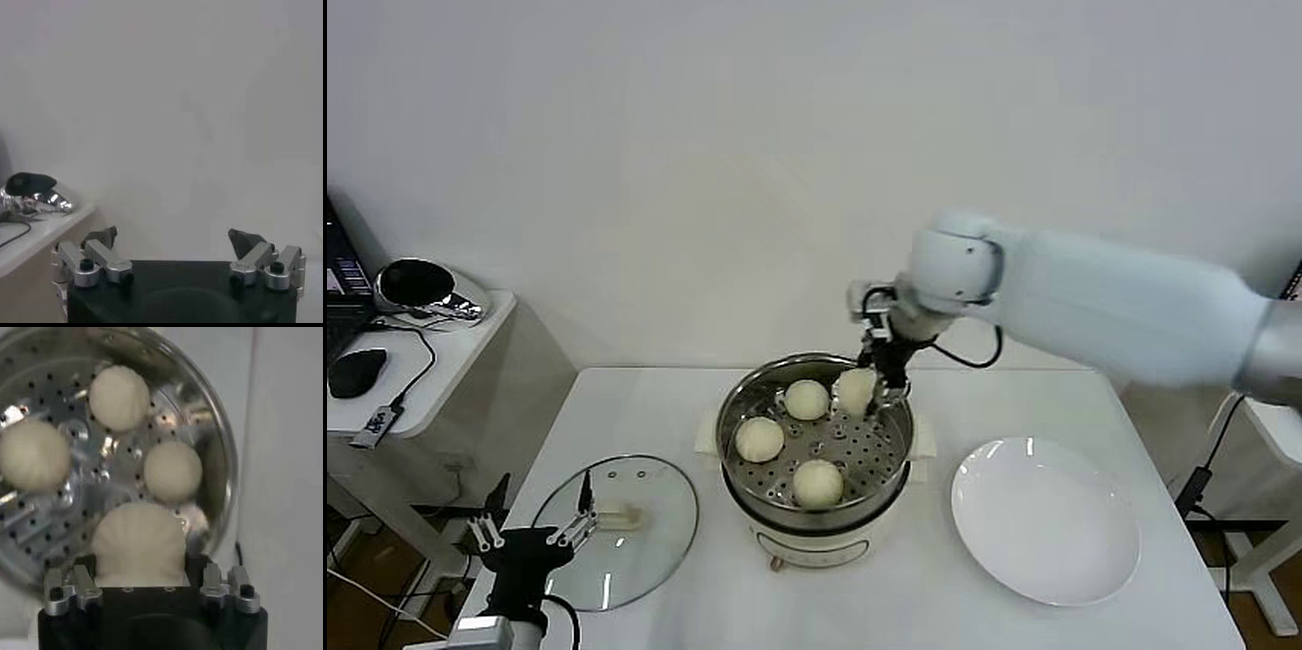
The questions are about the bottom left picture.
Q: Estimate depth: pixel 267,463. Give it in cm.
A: About 55.6 cm.
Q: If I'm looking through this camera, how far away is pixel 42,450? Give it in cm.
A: About 27.7 cm.
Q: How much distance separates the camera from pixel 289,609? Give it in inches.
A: About 18.1 in.
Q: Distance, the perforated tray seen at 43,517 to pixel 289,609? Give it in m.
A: About 0.386 m.
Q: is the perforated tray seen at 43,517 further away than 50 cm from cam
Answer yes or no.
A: No.
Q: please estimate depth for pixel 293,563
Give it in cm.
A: About 47.0 cm.
